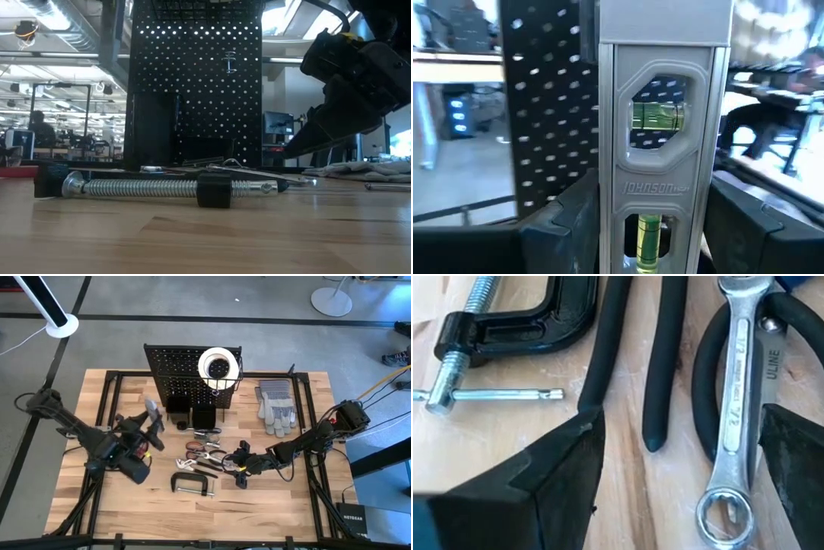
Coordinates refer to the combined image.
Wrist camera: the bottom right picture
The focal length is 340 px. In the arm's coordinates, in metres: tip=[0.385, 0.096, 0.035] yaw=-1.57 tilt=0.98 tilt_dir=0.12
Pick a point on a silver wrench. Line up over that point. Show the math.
Silver wrench: pixel (732, 417)
Going straight down, the gripper lands at: (695, 464)
Offset right in the picture ≈ 0.017 m
Offset up in the picture ≈ 0.013 m
Picture right, in the arm's axes = (cos(yaw), sin(yaw)) = (cos(-1.57), sin(-1.57)) = (0.001, -1.000)
Picture up, in the arm's axes = (-sin(yaw), cos(yaw)) = (1.000, 0.001)
Move = offset right × picture right + offset up × picture up = 0.017 × (0.001, -1.000) + 0.013 × (1.000, 0.001) = (0.013, -0.017) m
Target = tip + move = (0.385, 0.096) + (0.013, -0.017) = (0.398, 0.079) m
Distance to move = √(0.013² + (-0.017)²) = 0.021 m
Lined up already (within 0.02 m)? 0.021 ≥ 0.02, so no
